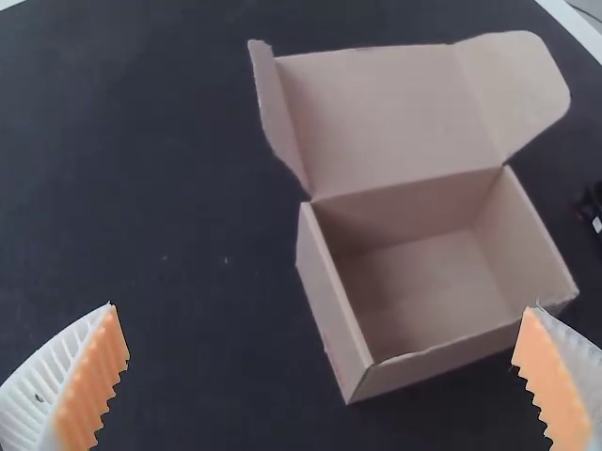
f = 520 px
(1) Which is the more faraway one, the spot at pixel (102, 379) or the spot at pixel (317, 220)?
Solution: the spot at pixel (317, 220)
(2) In this picture, how far from the camera is the box at (423, 283) in centimetres?
Solution: 43.4cm
(3) How much more depth does the spot at pixel (47, 106) have than the spot at pixel (56, 226) in centimetres?
Solution: 8.8cm
